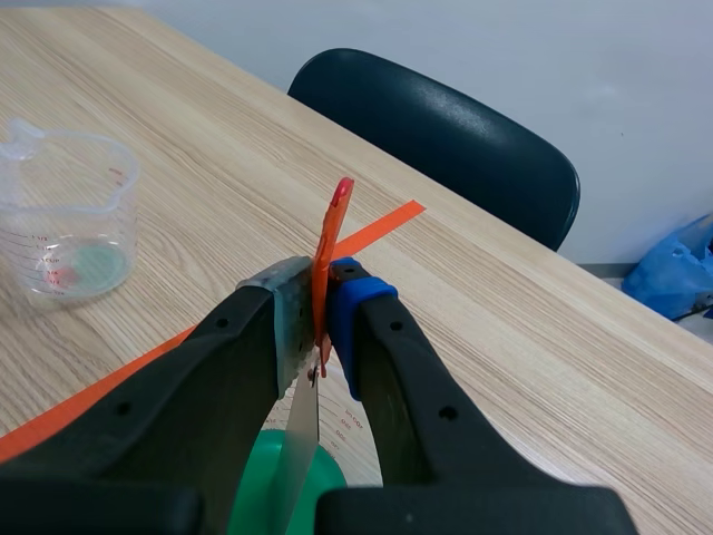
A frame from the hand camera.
### the depth at the surface at (285, 186)? Use cm.
roughly 45.5 centimetres

### quick check: the surface at (393, 80) or the surface at (578, 55) closer to cam?
the surface at (393, 80)

### Estimate the distance from the camera to the surface at (430, 64). Use cm.
roughly 94.2 centimetres

### Please report the distance between the lens and the surface at (171, 246). Use cm.
roughly 35.5 centimetres

### How far back from the lens is the surface at (460, 29)? Use cm.
roughly 90.3 centimetres

### Any idea how far the surface at (430, 64) is from the surface at (460, 29)? Use cm.
roughly 8.9 centimetres

### Compute the depth of the surface at (675, 163) in camera coordinates. Use cm.
roughly 134.2 centimetres

